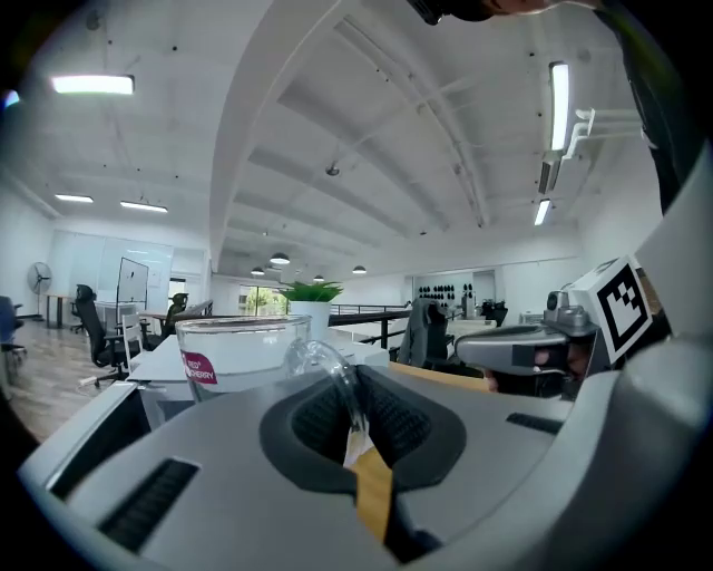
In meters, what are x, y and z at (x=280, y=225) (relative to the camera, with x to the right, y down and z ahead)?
(-2.682, -2.044, 5.384)

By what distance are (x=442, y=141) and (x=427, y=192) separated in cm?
183.1

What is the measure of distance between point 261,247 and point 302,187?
13.244ft

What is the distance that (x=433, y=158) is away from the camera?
268.8 cm

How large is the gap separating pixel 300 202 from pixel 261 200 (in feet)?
3.648

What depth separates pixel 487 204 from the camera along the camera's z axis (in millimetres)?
3836

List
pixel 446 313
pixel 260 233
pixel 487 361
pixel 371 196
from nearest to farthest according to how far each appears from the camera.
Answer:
pixel 487 361, pixel 446 313, pixel 371 196, pixel 260 233

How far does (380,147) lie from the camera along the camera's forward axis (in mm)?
2572

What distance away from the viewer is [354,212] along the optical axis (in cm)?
507.5

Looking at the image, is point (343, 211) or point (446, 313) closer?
point (446, 313)

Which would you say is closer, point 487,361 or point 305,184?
point 487,361

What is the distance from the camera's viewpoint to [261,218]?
15.684 feet

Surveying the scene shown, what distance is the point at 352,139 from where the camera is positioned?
233.9 cm

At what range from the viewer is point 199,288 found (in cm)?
404.1

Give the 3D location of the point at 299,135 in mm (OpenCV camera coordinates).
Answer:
(-1022, -2616, 2299)

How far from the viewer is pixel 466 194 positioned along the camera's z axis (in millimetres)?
3360

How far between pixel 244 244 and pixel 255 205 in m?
2.911
